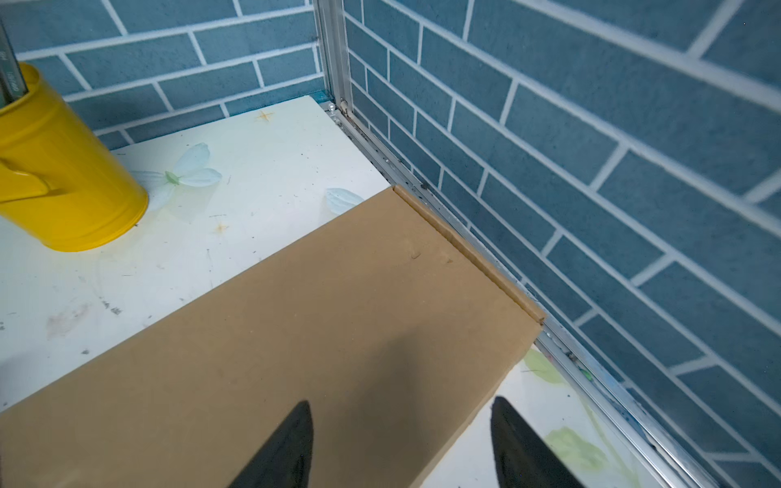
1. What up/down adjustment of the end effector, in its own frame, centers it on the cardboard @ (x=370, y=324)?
3.1 centimetres down
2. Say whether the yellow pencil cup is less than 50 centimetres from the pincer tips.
Yes
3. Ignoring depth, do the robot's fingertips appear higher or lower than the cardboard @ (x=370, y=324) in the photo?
Lower
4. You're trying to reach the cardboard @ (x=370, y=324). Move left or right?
Left
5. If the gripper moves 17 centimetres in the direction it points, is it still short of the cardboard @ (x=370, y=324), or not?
No
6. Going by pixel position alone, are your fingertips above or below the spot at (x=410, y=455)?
Above
